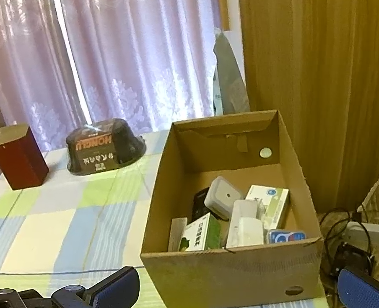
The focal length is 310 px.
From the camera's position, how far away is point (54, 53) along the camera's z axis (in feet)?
5.031

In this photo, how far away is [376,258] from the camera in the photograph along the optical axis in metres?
0.748

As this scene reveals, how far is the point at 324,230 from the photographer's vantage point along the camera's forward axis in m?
0.805

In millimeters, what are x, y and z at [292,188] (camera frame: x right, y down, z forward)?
(173, 57, 508)

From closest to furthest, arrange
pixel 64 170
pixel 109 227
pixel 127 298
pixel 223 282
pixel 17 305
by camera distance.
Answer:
1. pixel 17 305
2. pixel 127 298
3. pixel 223 282
4. pixel 109 227
5. pixel 64 170

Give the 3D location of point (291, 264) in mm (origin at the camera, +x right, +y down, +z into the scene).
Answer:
(116, 126, 330)

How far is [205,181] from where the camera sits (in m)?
0.637

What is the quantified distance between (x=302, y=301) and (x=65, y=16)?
1623 millimetres

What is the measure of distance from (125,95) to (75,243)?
48.41 inches

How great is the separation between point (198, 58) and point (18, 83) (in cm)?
103.0

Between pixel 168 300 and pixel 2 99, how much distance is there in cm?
174.8

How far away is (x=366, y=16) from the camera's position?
0.670m

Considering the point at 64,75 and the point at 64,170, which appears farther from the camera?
the point at 64,75

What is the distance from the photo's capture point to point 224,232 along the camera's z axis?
1.678 feet

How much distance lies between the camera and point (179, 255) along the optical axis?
13.10 inches

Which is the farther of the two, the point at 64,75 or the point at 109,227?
the point at 64,75

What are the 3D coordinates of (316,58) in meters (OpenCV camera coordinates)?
(0.318, -0.258, 0.746)

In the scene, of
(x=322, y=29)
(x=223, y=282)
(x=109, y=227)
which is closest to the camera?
(x=223, y=282)

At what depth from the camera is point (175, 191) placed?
0.556 m

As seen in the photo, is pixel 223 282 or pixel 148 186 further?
pixel 148 186

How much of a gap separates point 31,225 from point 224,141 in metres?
0.463

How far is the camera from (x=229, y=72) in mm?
615

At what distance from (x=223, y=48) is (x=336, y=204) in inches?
28.94
